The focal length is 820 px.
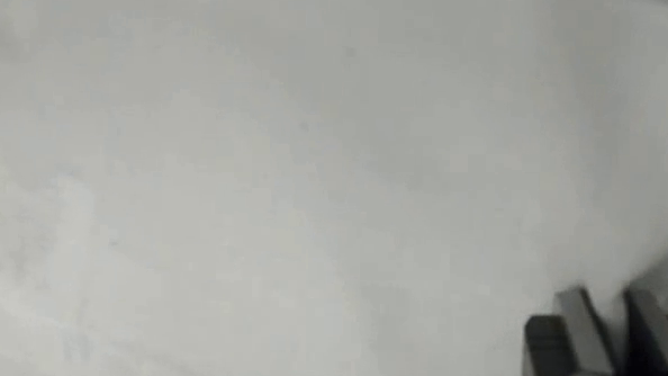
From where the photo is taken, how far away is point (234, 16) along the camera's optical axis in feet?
0.697

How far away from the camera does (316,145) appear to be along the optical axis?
0.204 m

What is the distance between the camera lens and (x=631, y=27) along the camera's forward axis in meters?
0.164

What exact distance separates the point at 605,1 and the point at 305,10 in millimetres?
71

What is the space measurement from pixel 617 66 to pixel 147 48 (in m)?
0.122

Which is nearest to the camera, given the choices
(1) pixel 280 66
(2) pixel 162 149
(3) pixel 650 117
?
(3) pixel 650 117

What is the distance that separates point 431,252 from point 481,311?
0.018m

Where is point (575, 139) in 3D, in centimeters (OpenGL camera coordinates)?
(5.0, 1.0, -16.9)

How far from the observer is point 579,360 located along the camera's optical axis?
14.0 cm

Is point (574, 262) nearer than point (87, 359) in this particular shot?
Yes

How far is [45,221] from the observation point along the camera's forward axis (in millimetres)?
250

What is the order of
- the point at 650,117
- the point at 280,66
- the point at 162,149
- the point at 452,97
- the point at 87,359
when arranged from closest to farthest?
the point at 650,117 < the point at 452,97 < the point at 280,66 < the point at 162,149 < the point at 87,359

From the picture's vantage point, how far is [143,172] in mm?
232

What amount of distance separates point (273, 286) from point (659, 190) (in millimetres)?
101

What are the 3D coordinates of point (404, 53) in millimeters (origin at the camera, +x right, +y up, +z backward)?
(16, 30, -190)

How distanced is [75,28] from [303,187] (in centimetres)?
7.9

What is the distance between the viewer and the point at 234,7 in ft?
0.696

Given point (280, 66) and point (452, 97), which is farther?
point (280, 66)

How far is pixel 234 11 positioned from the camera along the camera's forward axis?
8.36 inches

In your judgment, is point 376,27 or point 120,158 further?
point 120,158

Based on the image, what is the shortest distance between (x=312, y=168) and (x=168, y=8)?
0.056 m

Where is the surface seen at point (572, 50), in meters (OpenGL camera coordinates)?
(0.050, 0.029, -0.170)

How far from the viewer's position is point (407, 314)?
195 mm
